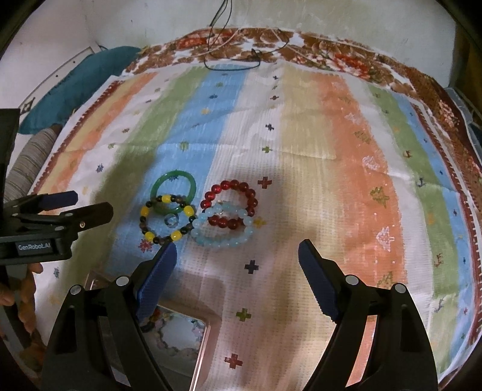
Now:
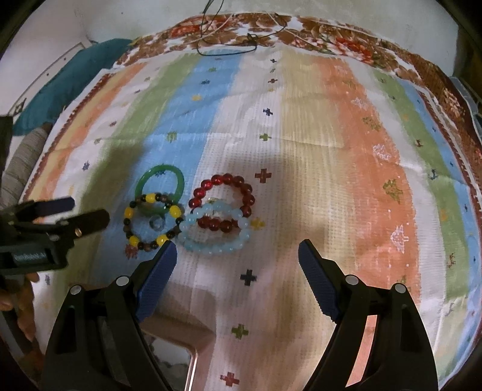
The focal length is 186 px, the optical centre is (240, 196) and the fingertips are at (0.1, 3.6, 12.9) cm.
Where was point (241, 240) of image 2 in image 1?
[245, 235]
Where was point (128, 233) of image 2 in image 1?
[143, 229]
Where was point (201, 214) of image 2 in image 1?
[211, 213]
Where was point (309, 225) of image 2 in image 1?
[303, 225]
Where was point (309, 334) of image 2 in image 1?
[304, 318]
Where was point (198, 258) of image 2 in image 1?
[208, 251]
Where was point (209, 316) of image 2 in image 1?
[216, 301]
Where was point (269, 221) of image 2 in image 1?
[270, 220]
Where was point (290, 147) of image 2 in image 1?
[288, 159]
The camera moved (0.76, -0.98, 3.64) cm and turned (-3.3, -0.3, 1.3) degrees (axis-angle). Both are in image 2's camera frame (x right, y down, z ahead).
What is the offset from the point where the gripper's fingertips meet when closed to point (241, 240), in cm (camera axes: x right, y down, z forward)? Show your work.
In image 1: (245, 235)
Lens distortion: small
Corrected for the turn = (245, 235) rotated by (3.3, 0.3, -1.3) degrees = (247, 224)
Disparity in y = 224 − 240 = -16 px
Pixels from centre = 224 − 196 = 28 px
Depth = (focal length × move down − pixels from centre × move ahead) ÷ disparity = (186 × (-0.98) − 28 × 3.64) ÷ (-16) = (-182.28 − 101.92) ÷ (-16) = -284.2 ÷ (-16) = 17.8 cm
Right of the camera = (x − centre x) × depth ÷ focal length = (241 − 240) × 17.8 ÷ 186 = 0.1 cm
Down from the camera = (y − centre y) × depth ÷ focal length = (240 − 196) × 17.8 ÷ 186 = 4.2 cm
Offset = (right, down, depth) − fingertips = (0.1, 4.2, 17.8) − (0.1, 3.6, 12.9) = (0.0, 0.6, 4.9) cm
Is that point where the fingertips would close? no
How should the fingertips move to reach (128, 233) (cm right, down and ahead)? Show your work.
In image 1: (143, 229)
Lens distortion: too large to triangulate
Depth by eye ≈ 19.8 cm
Right of the camera ≈ -14.0 cm
Down from the camera ≈ 4.6 cm
Offset = (right, down, depth) − fingertips = (-14.0, 4.6, 19.8) − (0.1, 3.6, 12.9) = (-14.1, 1.0, 6.9) cm
Is that point where the fingertips would close? no
